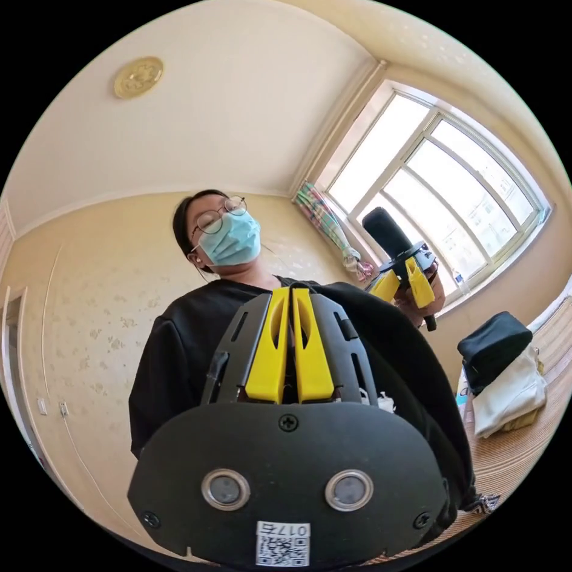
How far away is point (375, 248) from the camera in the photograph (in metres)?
1.813

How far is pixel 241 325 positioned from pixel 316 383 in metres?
0.050

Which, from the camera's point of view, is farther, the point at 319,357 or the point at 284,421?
the point at 319,357

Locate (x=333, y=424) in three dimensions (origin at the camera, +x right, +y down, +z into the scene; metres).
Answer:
(0.015, 0.043, 0.041)

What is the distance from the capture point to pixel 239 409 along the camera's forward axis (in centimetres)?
4.6

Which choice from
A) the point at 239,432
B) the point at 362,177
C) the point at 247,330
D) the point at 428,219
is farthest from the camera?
the point at 362,177

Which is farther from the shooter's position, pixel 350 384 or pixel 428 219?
pixel 428 219

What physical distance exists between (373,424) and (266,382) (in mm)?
43

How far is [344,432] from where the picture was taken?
0.038 meters

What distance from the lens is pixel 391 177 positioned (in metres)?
1.460

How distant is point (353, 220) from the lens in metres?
1.981

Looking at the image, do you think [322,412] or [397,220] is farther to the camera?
[397,220]

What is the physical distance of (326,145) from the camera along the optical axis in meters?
1.688

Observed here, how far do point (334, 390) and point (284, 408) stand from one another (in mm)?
23

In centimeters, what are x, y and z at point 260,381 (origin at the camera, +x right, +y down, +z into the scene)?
(-1.0, 3.8, 6.1)

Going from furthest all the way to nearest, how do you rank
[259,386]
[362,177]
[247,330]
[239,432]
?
[362,177] → [247,330] → [259,386] → [239,432]

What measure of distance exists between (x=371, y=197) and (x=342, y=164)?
658 millimetres

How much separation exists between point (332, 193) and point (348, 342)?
8.556 ft

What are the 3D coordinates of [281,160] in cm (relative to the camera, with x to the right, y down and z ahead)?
(-6.8, -169.1, 194.1)

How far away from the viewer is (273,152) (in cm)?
180.9

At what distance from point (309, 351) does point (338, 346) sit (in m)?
0.014

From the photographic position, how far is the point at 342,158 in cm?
181.5

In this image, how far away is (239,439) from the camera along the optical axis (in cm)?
3.7
